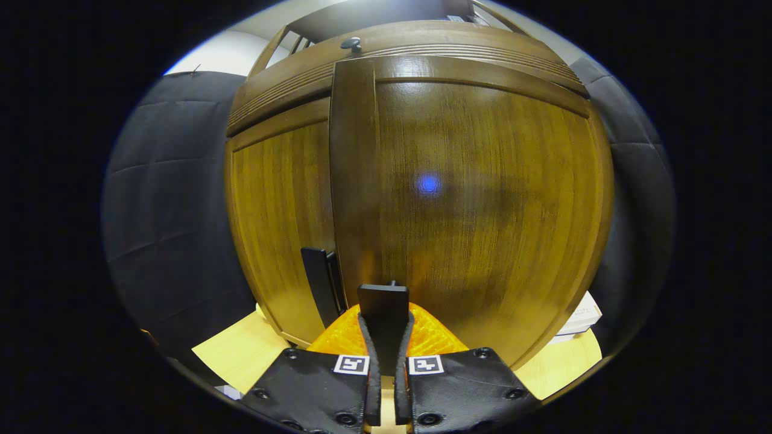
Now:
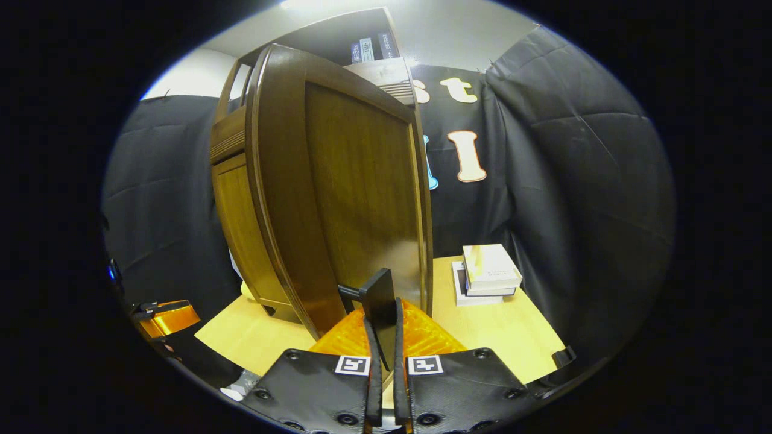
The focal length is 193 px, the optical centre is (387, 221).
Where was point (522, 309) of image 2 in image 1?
[586, 346]
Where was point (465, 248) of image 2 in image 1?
hidden
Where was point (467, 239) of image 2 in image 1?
hidden
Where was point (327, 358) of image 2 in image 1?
on the gripper
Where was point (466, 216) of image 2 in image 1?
hidden
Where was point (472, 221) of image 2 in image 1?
hidden
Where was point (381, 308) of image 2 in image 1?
on the gripper
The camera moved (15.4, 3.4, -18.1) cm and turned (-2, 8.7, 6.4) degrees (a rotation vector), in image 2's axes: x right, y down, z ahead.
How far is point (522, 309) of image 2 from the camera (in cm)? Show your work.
Same point in image 1: (586, 346)
Lens distortion: too large to triangulate
Estimated depth ~ 43.5 cm
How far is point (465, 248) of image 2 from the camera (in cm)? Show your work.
Same point in image 1: hidden, so can't triangulate
Estimated depth ~ 74.3 cm
